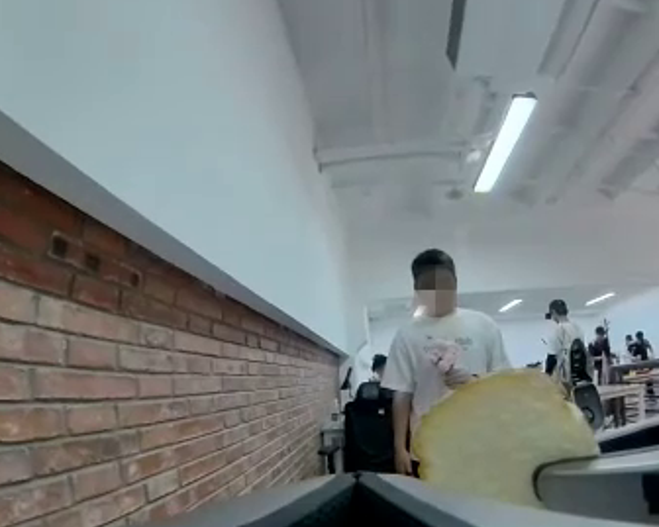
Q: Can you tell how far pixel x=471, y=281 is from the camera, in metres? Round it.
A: 3.5
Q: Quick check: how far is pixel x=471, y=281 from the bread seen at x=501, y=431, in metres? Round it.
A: 3.8
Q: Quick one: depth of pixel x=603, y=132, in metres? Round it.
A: 2.4
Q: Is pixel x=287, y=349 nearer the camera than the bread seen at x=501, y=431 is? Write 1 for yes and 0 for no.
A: 0
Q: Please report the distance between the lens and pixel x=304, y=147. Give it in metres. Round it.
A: 1.9
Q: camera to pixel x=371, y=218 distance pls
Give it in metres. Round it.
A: 3.8
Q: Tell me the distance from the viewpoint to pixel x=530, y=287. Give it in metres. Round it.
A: 3.4
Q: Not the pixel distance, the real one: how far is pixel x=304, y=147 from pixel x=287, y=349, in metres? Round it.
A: 1.3
